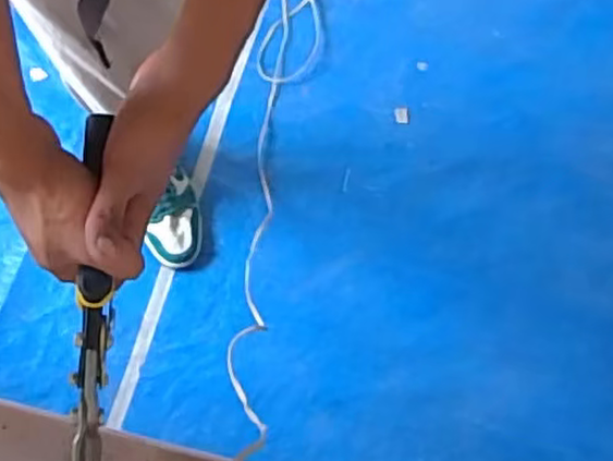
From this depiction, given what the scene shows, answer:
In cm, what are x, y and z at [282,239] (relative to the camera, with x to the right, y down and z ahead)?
(-4.5, 1.7, 133.0)

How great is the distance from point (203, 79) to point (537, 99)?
116.2 centimetres

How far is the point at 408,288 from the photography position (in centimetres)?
132.3

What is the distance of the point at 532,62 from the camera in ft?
4.966

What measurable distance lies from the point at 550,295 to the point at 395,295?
0.859 feet

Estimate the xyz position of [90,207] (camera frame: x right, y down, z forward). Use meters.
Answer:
(-0.123, -0.013, 0.426)

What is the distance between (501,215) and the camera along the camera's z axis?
1390 mm

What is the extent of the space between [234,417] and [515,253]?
552 mm

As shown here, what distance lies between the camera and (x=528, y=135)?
4.798 ft

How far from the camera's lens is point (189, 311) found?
1254mm

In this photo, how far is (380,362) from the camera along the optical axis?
1.292 meters

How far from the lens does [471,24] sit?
150.3 cm

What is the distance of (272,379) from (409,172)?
42.3 centimetres

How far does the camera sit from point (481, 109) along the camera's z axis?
145.3cm

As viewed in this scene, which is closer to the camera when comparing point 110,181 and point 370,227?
point 110,181

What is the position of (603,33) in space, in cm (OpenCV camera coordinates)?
(53.1, -35.2, 157.0)

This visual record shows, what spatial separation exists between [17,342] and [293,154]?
0.579m

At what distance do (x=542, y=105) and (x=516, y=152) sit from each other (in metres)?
0.111

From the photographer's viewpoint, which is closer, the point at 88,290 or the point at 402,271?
the point at 88,290

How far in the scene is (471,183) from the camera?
1364mm

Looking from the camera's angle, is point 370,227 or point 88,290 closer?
point 88,290
